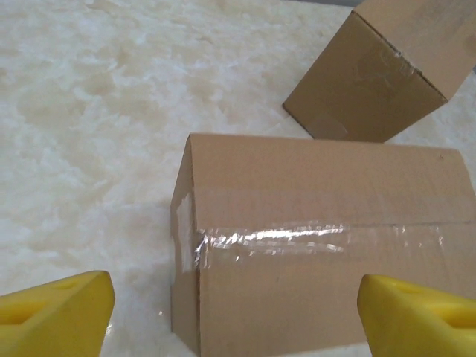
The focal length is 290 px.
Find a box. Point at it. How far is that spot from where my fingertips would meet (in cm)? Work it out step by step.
Where the fingertips would meet: pixel (235, 287), depth ~ 9.4 cm
Box: pixel (400, 56), depth ~ 28.5 cm
Forward = object depth - fingertip depth = 28.5 - 9.4 = 19.1 cm
Right of the fingertips ~ 16.4 cm
Down from the fingertips ~ -15.7 cm
Straight-line distance = sqrt(forward**2 + right**2 + down**2) = sqrt(19.1**2 + 16.4**2 + (-15.7)**2) = 29.7 cm
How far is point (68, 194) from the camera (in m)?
0.31
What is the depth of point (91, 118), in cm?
35.1
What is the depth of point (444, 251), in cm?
20.4
